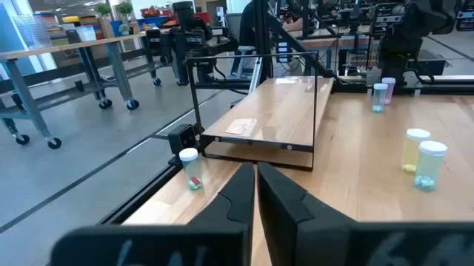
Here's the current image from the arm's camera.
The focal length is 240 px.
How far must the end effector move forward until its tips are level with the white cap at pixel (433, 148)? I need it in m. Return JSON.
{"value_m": 0.168}
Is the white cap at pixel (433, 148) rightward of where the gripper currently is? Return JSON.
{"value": true}
